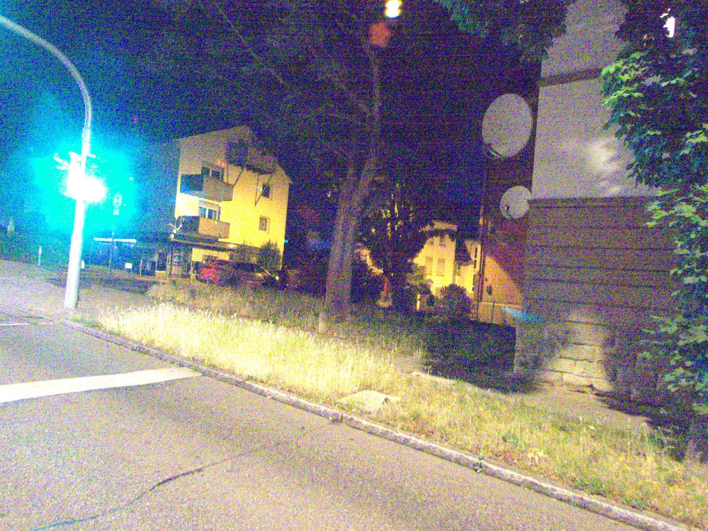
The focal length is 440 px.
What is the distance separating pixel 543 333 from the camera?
22.8ft

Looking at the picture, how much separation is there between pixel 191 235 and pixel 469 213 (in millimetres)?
30137

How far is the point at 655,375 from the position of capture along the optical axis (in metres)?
6.09

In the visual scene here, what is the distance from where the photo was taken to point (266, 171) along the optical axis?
1358 inches

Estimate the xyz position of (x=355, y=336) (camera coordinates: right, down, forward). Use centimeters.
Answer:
(3, 152, 964)

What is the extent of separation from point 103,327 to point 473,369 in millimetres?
6545

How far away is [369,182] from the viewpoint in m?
11.6

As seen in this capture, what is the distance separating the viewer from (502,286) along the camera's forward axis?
20.8m

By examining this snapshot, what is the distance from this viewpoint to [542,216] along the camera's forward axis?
715 cm

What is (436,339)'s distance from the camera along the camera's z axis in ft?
34.7

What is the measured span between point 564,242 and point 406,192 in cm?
1366

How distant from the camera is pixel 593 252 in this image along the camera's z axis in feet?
22.0

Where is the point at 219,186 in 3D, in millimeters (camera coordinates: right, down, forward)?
(-9387, -5326, 31128)

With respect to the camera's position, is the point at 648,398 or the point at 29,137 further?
the point at 29,137

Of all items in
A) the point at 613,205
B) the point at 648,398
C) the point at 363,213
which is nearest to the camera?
the point at 648,398

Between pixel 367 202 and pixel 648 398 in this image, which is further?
pixel 367 202

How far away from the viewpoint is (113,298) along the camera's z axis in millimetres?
12136

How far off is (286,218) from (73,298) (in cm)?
2968

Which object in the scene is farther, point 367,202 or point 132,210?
point 132,210

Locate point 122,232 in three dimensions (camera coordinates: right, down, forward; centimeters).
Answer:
(-1716, -237, 3321)

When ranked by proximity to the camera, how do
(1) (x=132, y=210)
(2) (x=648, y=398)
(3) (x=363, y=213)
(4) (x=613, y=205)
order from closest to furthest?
(2) (x=648, y=398)
(4) (x=613, y=205)
(3) (x=363, y=213)
(1) (x=132, y=210)

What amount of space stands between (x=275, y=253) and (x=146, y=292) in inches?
751

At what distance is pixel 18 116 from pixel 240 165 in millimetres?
13354
